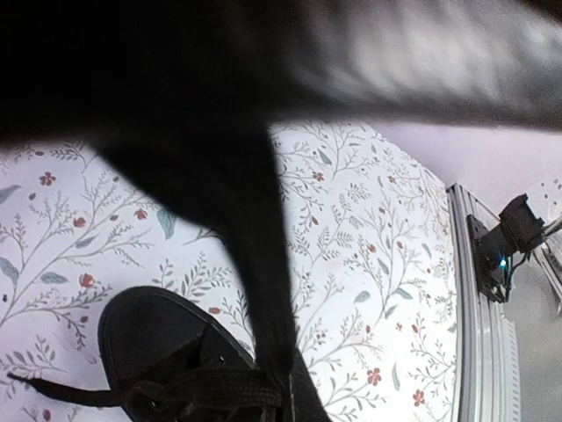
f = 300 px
viewer distance to the spot at (x=340, y=211) (meters) ... 0.36
Euclidean distance the spot at (x=427, y=370) to the spot at (x=342, y=402) (meters) ... 0.12
the spot at (x=342, y=402) camera distance (meters) ... 0.21
the spot at (x=500, y=135) vs the spot at (x=427, y=370) farther ... spot at (x=500, y=135)
estimated depth of the spot at (x=503, y=299) (meters) ... 0.40
depth at the spot at (x=320, y=139) (meters) ... 0.45
distance camera to the spot at (x=86, y=315) (meters) ... 0.17
line length the spot at (x=320, y=139) to the spot at (x=86, y=315) (meters) ... 0.39
